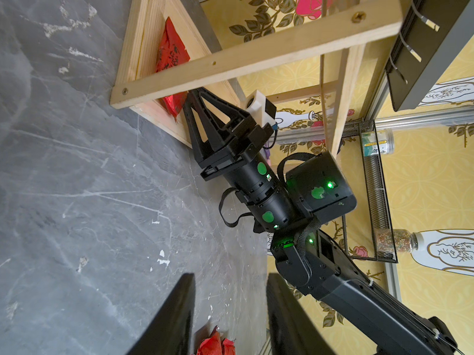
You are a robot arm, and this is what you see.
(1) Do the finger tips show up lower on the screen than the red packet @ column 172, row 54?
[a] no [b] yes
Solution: [b] yes
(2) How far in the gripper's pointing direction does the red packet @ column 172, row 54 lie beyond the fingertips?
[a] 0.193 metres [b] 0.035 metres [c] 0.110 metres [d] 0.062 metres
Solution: [a] 0.193 metres
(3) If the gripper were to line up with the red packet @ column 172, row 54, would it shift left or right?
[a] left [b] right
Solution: [a] left
